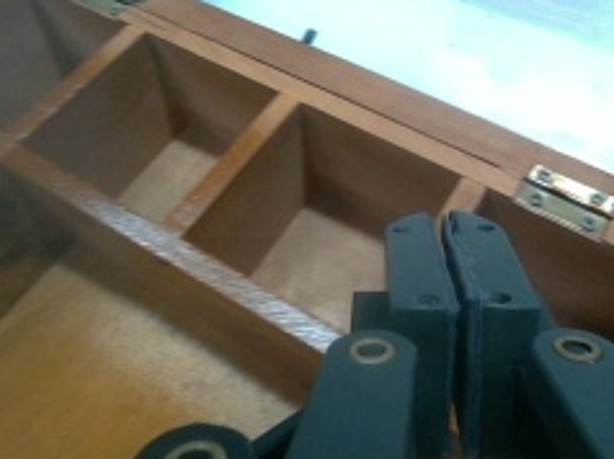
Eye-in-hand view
The side of the image the brass hinge at pixel 574,205 must move toward to reach the box at pixel 132,171 is the left.
In camera directions, the lid at pixel 558,45 must be moved to the box at pixel 132,171 by 17.3 centimetres to the left, 6.0 centimetres down and 3.7 centimetres back.
Pushing the brass hinge at pixel 574,205 to the lid at pixel 558,45 moves it, in depth from the camera, farther
The answer for where the lid at pixel 558,45 is vertically in the image relative to the brass hinge at pixel 574,205 is up.
